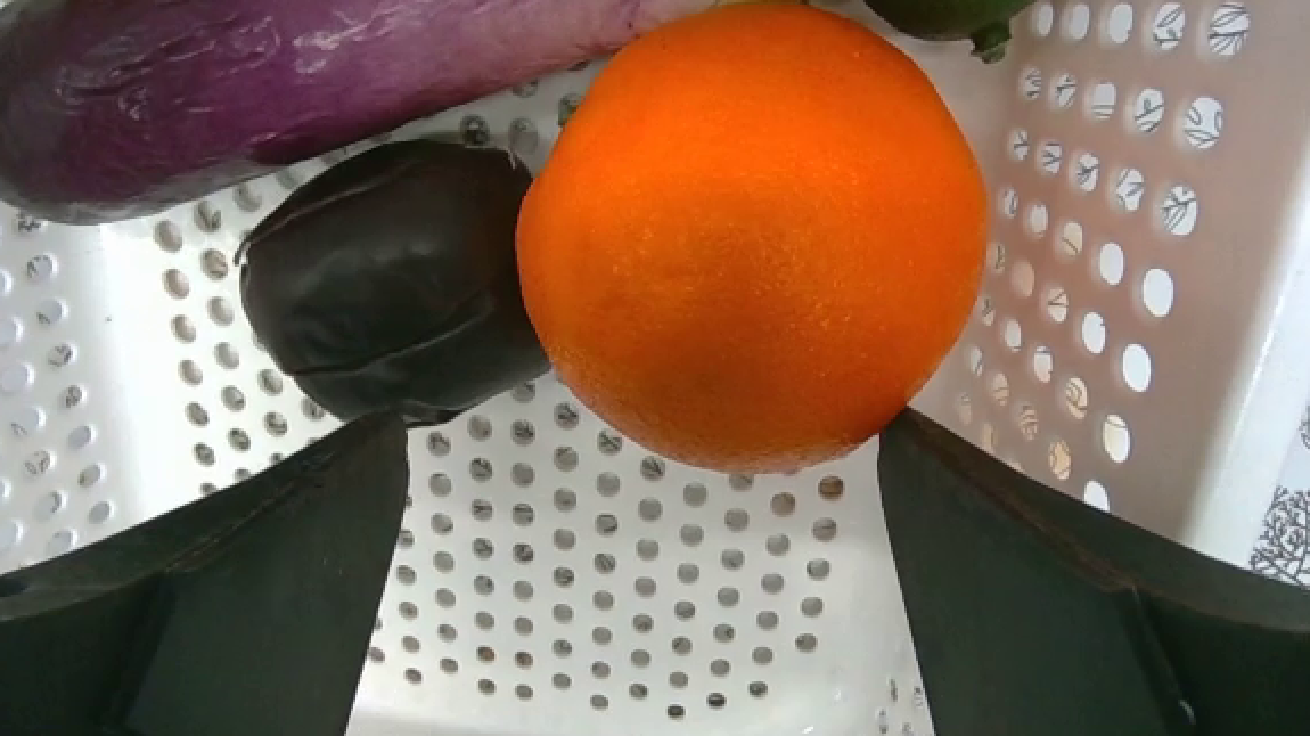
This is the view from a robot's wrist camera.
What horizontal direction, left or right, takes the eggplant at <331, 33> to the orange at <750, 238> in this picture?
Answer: right
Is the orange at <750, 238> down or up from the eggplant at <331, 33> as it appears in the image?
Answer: down
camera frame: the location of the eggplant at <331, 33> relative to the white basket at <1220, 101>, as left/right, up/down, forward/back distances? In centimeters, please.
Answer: 12.3 to the left, 1.9 up, 3.5 forward
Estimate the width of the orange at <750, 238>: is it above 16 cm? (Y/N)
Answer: N.
